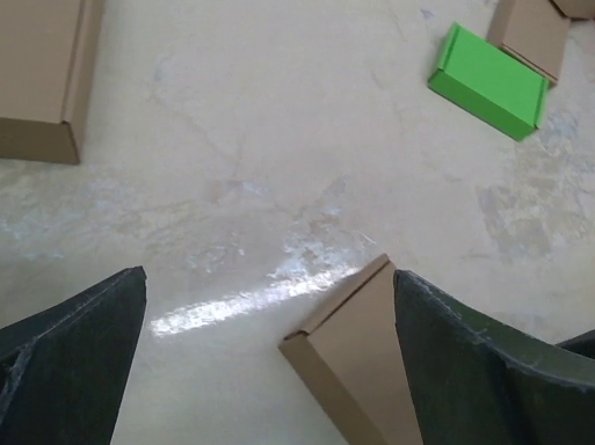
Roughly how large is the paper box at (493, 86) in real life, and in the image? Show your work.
Physical span ≈ 13.4 cm
Edges: (439, 53), (542, 116)
Apparent span = sqrt((542 - 439)^2 + (116 - 53)^2) = 121 px
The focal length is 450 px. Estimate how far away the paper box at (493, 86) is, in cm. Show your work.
Distance = focal length * physical span / apparent span = 450 * 13.4 / 121 = 49.8 cm
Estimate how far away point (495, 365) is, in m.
0.076
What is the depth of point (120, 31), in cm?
40.5
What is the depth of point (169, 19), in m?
0.427
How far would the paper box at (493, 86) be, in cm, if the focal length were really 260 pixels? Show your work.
Distance = focal length * physical span / apparent span = 260 * 13.4 / 121 = 28.8 cm
